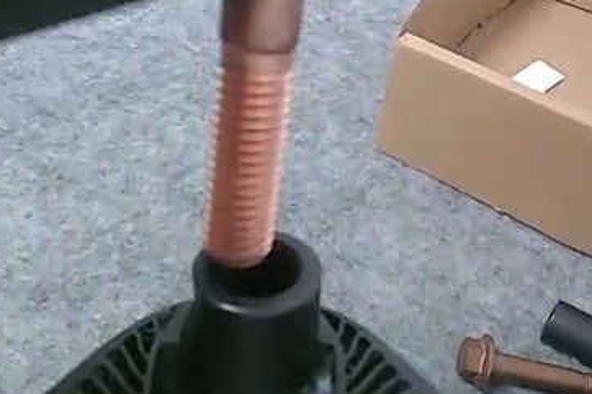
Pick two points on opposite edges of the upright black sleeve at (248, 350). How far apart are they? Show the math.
Physical size ≈ 2.0 cm
Endpoints: (195, 353), (324, 348)
Size in pixels = sqrt((324 - 195)^2 + (353 - 348)^2) = 129 px
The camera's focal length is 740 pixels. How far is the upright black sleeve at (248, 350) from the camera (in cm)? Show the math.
Distance from the camera = focal length * physical size / size in pixels = 740 * 2.0 / 129 = 11.5 cm
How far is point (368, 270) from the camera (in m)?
0.317
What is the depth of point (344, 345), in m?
0.113
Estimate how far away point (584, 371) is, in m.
0.282
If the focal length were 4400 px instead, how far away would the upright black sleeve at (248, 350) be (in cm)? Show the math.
Distance from the camera = focal length * physical size / size in pixels = 4400 * 2.0 / 129 = 68.2 cm
